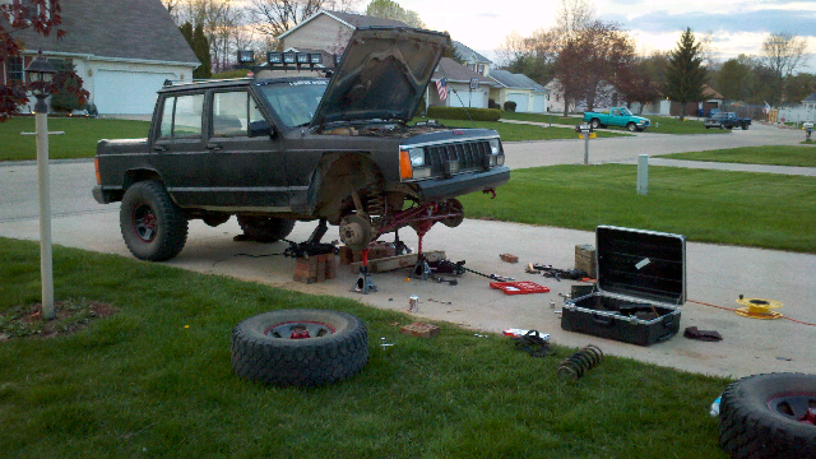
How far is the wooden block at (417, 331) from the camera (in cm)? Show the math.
Edges: (401, 326), (438, 333)
Physical span ≈ 29.0 cm
Span in pixels = √((438 − 401)² + (333 − 326)²) = 38 px
Focal length ≈ 740 px
Depth = focal length × physical span / span in pixels = 740 × 29.0 / 38 = 564.7 cm
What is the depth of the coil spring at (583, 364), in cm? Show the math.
Edges: (559, 377), (600, 349)
Physical span ≈ 32.4 cm
Span in pixels = √((600 − 559)² + (377 − 349)²) = 50 px
Depth = focal length × physical span / span in pixels = 740 × 32.4 / 50 = 479.5 cm
